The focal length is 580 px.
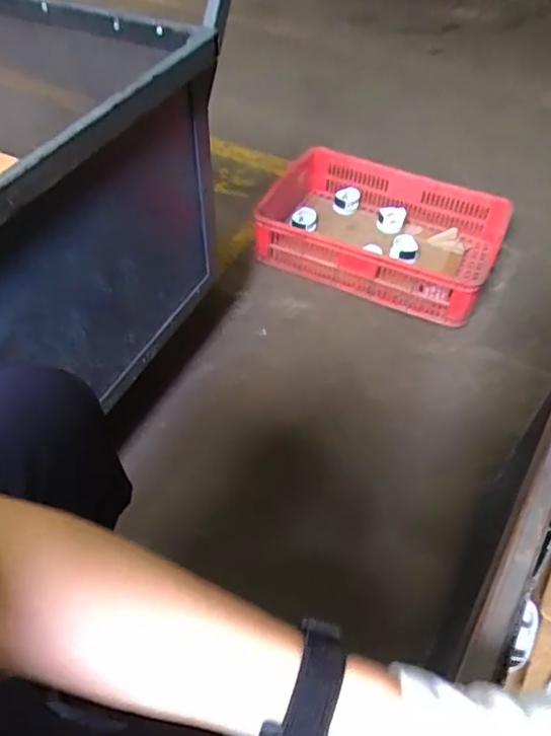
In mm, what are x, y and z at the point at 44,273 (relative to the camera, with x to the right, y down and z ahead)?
(-300, -123, 755)

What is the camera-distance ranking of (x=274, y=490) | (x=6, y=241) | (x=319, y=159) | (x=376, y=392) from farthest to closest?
(x=319, y=159) > (x=376, y=392) > (x=274, y=490) > (x=6, y=241)

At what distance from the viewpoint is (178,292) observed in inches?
45.18

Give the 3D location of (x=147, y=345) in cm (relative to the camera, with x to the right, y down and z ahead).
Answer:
(-23.6, -4.2, 107.6)

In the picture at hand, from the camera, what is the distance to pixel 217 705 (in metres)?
0.28

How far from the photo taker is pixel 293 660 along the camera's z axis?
0.927 feet

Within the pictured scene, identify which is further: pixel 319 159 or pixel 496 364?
pixel 319 159

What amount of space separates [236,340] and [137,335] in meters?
0.41

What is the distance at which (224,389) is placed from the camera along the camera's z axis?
4.404 feet

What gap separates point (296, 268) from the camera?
62.10 inches

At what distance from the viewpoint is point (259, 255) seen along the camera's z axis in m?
1.60

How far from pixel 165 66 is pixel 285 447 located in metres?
0.77

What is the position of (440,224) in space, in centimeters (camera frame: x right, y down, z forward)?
(48.2, -42.0, 170.9)

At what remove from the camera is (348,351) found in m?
1.42

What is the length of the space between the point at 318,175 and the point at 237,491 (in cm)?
102.6

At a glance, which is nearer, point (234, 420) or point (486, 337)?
point (234, 420)

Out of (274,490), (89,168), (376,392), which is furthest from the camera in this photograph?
(376,392)

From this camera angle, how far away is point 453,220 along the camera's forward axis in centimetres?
169.3

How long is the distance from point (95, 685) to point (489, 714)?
18.5 cm

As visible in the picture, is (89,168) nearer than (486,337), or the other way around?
(89,168)

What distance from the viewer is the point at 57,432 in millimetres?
607

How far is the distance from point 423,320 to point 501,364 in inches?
8.50

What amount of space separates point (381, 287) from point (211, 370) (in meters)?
0.49
